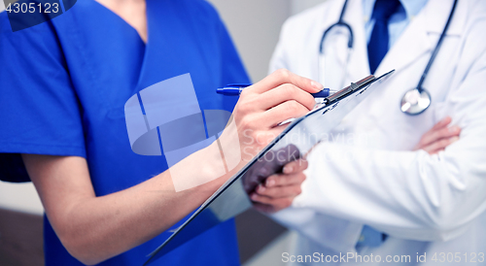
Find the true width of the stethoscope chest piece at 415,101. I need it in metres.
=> ~0.040 metres.
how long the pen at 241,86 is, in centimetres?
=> ~11.6 centimetres.
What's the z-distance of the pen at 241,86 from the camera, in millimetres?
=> ~338 millimetres.
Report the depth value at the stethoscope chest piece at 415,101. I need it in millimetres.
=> ~547 millimetres.
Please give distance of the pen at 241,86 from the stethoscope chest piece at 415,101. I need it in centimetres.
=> ~34.8 centimetres.
